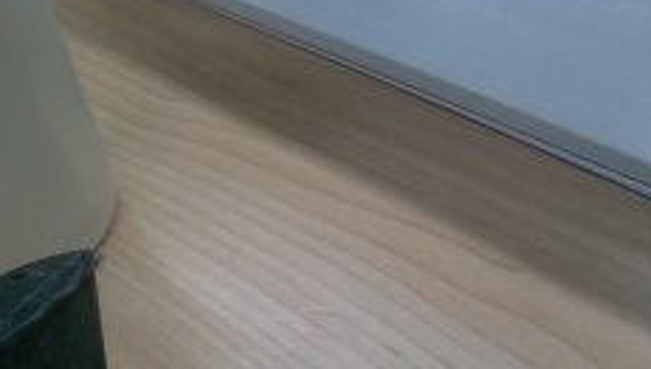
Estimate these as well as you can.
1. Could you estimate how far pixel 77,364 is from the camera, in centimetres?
Close to 7.9 cm.
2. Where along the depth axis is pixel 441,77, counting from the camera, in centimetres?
It's about 24.9 cm away.
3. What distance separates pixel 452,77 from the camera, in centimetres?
It's 24.9 cm away.
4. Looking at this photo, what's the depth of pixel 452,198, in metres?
0.224 m.
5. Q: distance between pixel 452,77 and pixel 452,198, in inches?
Best guess: 2.1 in.
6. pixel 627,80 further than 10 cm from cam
Yes
